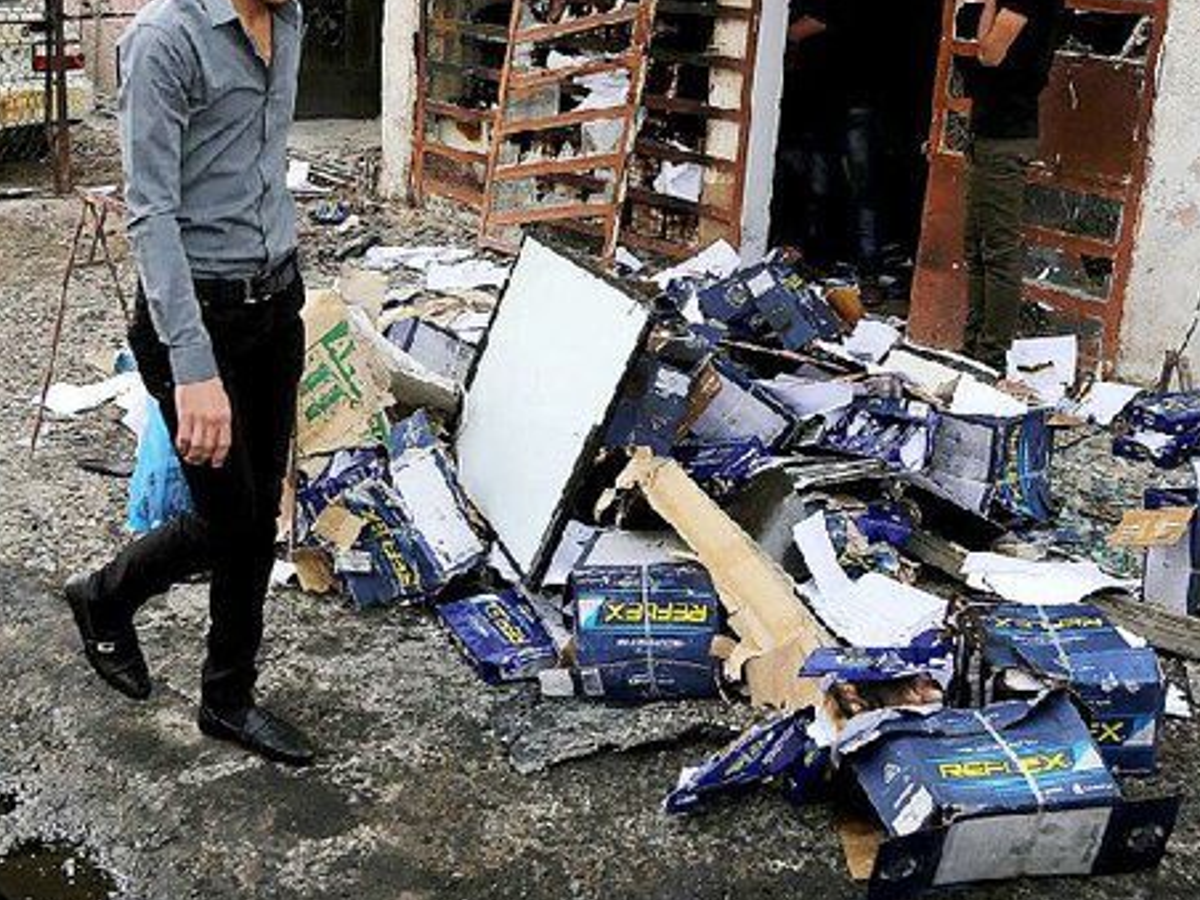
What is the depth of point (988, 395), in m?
5.33
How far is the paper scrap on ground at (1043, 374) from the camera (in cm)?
597.7
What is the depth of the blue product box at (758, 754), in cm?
310.5
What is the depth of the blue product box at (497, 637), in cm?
369.3
